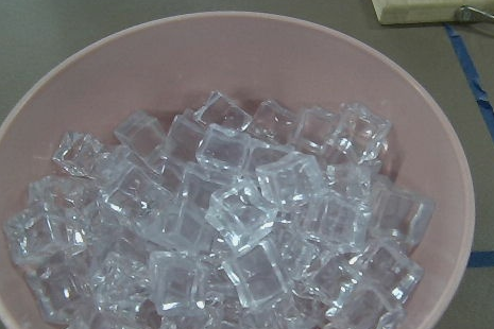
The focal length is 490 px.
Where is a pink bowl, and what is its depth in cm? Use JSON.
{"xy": [160, 67], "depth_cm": 27.0}
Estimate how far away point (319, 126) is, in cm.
27.1
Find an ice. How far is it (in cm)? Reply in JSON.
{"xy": [141, 133], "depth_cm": 26.4}
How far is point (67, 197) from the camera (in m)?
0.226
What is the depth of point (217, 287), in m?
0.221
